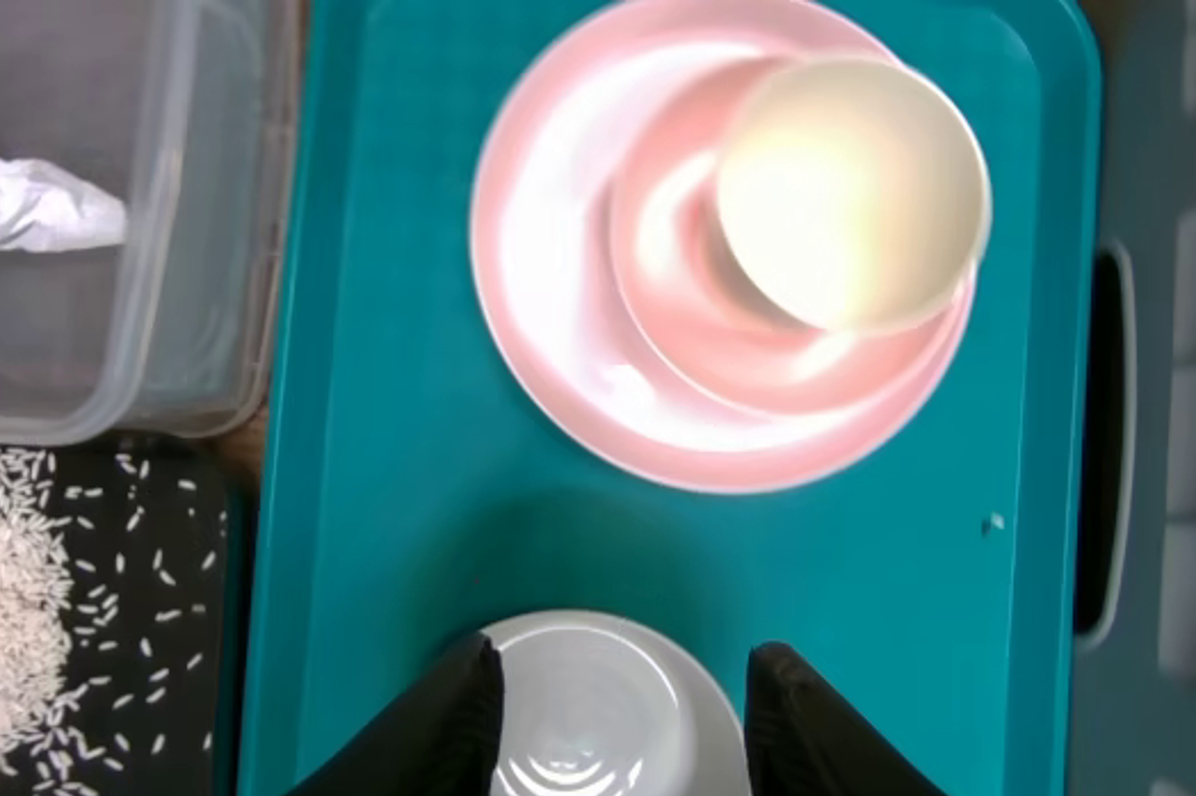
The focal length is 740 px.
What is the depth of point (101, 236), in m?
0.25
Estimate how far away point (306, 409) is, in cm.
26.8
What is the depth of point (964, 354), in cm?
29.4
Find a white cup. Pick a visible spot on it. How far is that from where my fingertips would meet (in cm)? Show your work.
Where the fingertips would meet: pixel (620, 675), depth ≈ 9.5 cm
White cup: pixel (850, 169), depth ≈ 19.6 cm
Ahead = object depth - fingertip depth = 19.6 - 9.5 = 10.1 cm
Right of the fingertips ≈ 6.0 cm
Down from the fingertips ≈ -9.8 cm
Total distance = sqrt(ahead^2 + right^2 + down^2) = sqrt(10.1^2 + 6.0^2 + (-9.8)^2) = 15.3 cm
